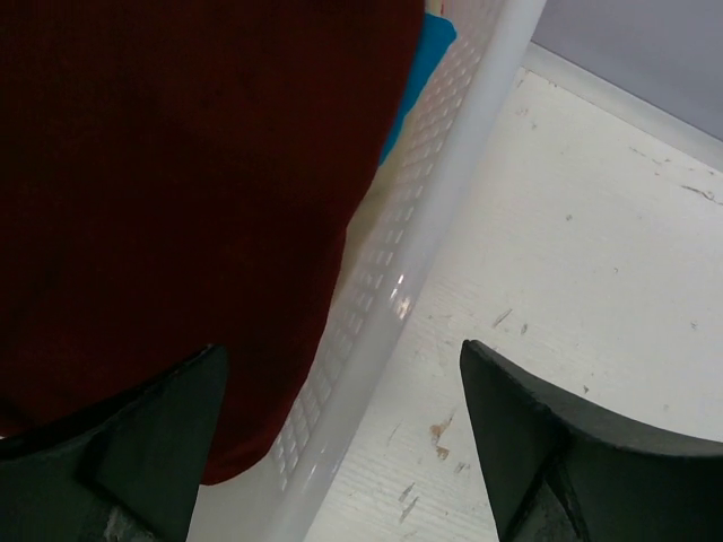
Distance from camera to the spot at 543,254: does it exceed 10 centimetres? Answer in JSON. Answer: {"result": true}
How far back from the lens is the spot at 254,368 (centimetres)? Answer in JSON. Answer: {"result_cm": 19.6}
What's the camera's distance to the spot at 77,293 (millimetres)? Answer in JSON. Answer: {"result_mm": 185}
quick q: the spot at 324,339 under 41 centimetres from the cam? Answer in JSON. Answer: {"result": true}
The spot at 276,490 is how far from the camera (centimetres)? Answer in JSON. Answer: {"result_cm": 17.9}
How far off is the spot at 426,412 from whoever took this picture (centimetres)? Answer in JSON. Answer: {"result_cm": 27.3}
